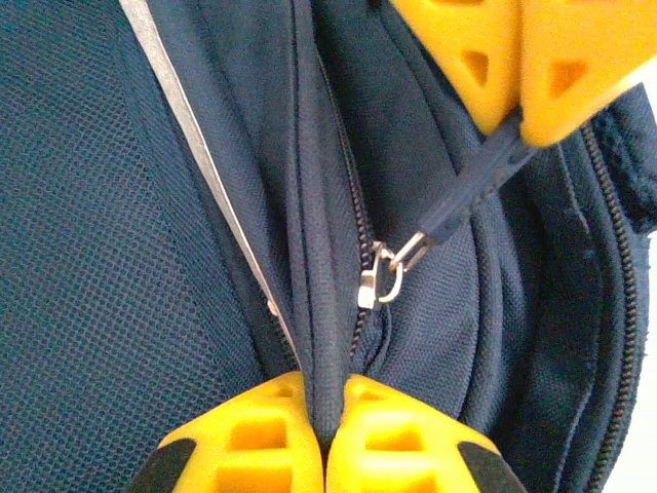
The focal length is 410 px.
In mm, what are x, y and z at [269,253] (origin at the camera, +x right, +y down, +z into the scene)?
(-13, 1, 97)

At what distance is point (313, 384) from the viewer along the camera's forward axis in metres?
0.074

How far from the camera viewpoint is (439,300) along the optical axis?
0.359 ft

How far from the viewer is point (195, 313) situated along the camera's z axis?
0.344 feet

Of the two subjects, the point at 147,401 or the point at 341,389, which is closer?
the point at 341,389

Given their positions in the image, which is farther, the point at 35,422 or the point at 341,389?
the point at 35,422

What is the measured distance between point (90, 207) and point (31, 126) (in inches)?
1.28

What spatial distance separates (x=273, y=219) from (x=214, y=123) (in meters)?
0.030

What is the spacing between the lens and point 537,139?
0.065m

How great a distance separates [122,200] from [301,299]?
6.4 cm

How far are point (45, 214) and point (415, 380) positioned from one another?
111 millimetres

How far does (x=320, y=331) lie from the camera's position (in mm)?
75

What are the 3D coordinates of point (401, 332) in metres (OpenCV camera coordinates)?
(0.021, 0.022, 0.106)

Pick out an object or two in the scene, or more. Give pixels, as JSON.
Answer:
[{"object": "silver zipper slider", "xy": [379, 283]}]

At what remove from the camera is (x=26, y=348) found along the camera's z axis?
105mm

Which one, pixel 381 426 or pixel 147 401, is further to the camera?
pixel 147 401

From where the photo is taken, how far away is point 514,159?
0.071m

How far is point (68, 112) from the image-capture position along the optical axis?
0.116 metres
